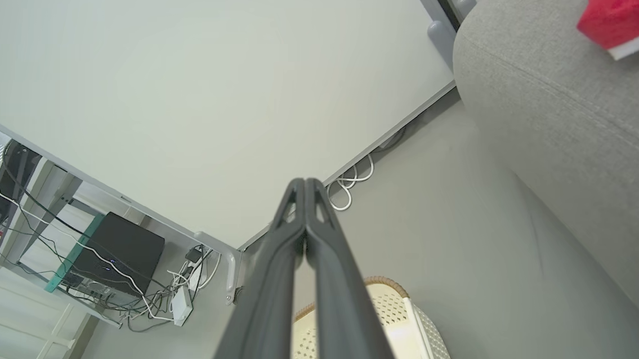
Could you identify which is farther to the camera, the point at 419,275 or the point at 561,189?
the point at 419,275

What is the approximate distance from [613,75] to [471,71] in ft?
0.60

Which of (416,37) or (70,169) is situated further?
(70,169)

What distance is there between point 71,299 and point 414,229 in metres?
2.00

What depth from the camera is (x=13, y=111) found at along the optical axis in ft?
2.07

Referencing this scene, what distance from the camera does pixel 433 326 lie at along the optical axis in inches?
17.36

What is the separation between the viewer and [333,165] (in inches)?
34.00

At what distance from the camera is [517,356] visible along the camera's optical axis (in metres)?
0.41

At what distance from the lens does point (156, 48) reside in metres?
0.59

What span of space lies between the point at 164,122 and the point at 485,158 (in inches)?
31.77

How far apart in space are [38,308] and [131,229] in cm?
117.1

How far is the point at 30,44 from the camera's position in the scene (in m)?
0.54

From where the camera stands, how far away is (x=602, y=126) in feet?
0.62

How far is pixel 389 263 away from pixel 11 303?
2905 mm

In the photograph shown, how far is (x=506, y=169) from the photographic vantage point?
0.59 meters

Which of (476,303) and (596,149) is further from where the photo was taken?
(476,303)

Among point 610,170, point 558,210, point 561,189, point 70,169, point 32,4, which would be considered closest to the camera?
point 610,170

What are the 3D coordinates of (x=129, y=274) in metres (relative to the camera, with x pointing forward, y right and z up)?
(1.678, -1.202, -0.603)

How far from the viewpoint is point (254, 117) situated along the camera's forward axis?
732 millimetres

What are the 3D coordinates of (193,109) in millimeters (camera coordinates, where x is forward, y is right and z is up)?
(697, -327, 184)

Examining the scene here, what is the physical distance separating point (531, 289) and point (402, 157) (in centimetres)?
46.0

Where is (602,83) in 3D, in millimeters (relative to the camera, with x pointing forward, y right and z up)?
(193, 206, 70)

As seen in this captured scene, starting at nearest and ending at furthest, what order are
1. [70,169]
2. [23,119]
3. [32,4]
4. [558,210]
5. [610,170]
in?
[610,170]
[558,210]
[32,4]
[23,119]
[70,169]
